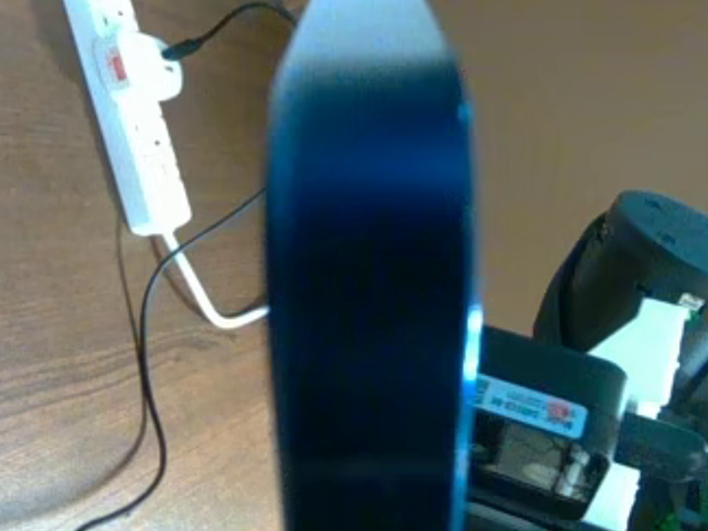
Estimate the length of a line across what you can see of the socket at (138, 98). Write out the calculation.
True span ≈ 7.0 cm
Edges: (94, 111), (180, 86)
Span in the image = sqrt((180 - 94)^2 + (111 - 86)^2) = 90 px
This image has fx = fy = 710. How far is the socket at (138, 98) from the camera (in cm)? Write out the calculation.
Distance from the camera = focal length * true span / span in the image = 710 * 7.0 / 90 = 55.2 cm
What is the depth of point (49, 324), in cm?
46.7
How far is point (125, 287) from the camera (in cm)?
54.5
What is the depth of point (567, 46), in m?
0.855
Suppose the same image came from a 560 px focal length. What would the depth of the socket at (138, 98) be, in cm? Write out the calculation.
Distance from the camera = focal length * true span / span in the image = 560 * 7.0 / 90 = 43.6 cm
